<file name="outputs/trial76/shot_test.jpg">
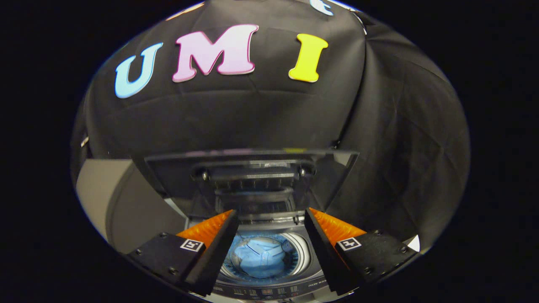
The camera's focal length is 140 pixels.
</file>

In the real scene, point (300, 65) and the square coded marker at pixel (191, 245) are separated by 69 cm, point to point.
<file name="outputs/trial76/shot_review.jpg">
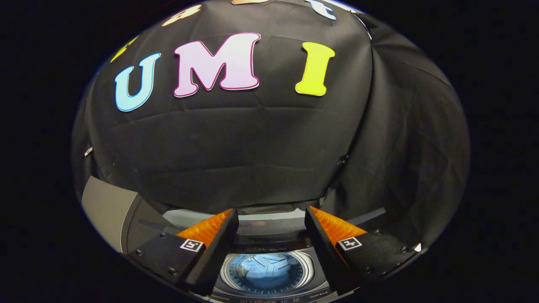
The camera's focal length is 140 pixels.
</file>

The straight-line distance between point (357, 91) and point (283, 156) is 55 cm.
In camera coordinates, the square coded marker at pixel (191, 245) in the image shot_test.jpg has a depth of 6 cm.
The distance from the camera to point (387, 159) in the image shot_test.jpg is 52 cm.
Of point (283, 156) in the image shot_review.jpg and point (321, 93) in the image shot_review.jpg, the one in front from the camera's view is point (321, 93) in the image shot_review.jpg.
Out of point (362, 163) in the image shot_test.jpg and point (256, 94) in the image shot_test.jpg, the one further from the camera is point (362, 163) in the image shot_test.jpg.
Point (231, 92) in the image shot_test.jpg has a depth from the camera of 50 cm.
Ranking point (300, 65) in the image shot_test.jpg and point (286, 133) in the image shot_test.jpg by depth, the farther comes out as point (286, 133) in the image shot_test.jpg.
